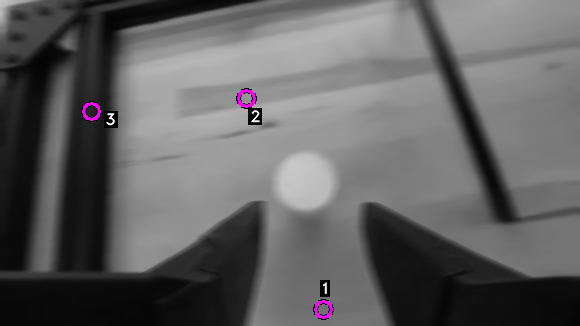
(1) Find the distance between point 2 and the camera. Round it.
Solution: 0.21m
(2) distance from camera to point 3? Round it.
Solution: 0.20m
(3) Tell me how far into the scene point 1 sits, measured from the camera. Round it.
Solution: 0.17m
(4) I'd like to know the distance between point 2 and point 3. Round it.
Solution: 0.11m
